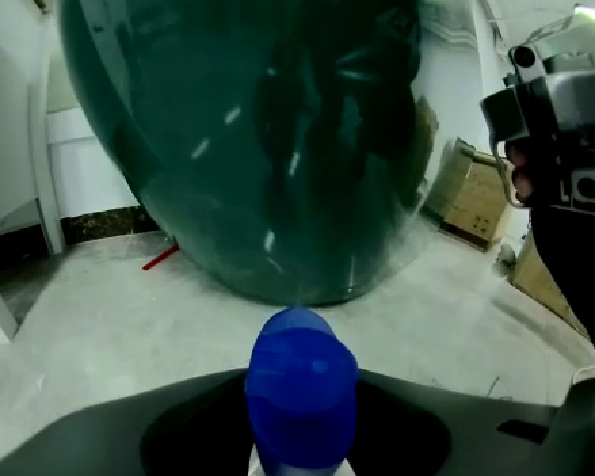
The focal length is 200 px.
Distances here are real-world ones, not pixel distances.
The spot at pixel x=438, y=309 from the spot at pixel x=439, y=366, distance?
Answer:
19.8 cm
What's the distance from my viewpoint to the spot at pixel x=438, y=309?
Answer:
43.4 cm
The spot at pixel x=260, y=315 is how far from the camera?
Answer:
36.1 cm
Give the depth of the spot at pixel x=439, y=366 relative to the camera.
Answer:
27.1 cm
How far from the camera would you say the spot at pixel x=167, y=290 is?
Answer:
38.4 cm
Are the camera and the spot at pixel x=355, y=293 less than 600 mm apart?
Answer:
yep
